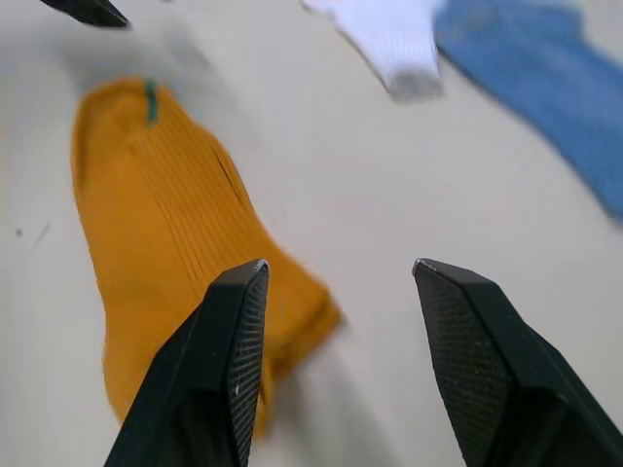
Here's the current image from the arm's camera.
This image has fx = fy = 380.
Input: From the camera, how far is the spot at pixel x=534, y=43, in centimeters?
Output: 22.5 centimeters
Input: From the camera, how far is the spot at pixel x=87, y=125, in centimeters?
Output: 22.8 centimeters
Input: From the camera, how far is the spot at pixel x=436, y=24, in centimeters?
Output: 26.0 centimeters
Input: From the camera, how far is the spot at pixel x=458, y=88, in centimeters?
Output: 23.7 centimeters
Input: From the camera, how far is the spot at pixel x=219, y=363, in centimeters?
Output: 6.1 centimeters
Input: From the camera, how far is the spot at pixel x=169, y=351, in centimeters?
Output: 6.4 centimeters
